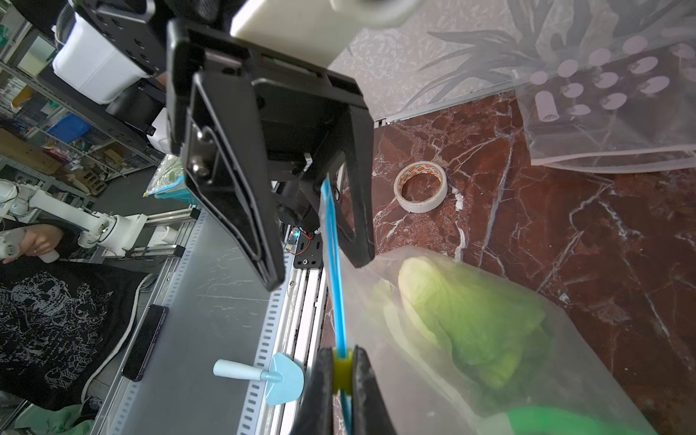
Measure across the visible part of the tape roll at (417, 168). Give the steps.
True span ≈ 9.7 cm
Edge pixels: (415, 162), (425, 212)
Apparent span = √((425 − 415)² + (212 − 162)²) = 51 px
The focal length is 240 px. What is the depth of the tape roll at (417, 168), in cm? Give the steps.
Depth = focal length × true span ÷ apparent span = 240 × 9.7 ÷ 51 = 45.6 cm
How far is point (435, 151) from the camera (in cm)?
49.0
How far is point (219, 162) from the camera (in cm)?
11.9
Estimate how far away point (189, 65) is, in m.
0.103
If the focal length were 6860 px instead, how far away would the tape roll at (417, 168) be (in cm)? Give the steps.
Depth = focal length × true span ÷ apparent span = 6860 × 9.7 ÷ 51 = 1304.7 cm
